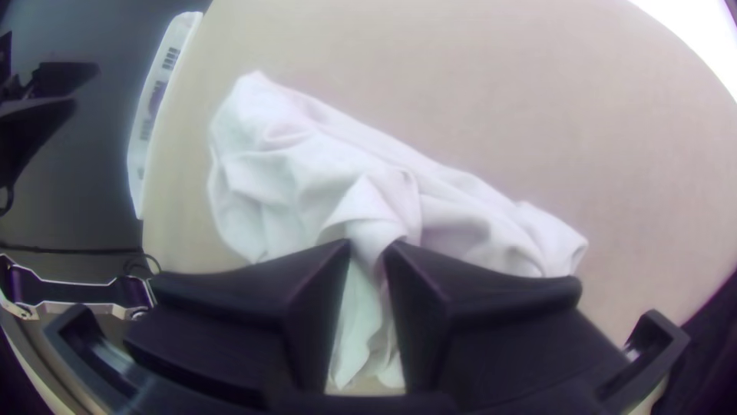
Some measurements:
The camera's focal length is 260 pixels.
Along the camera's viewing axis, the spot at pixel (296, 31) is 259 mm out.
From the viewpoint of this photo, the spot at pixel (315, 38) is 245 mm away.
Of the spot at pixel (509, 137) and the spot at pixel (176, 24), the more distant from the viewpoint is the spot at pixel (176, 24).
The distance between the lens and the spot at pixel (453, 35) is 180 mm.
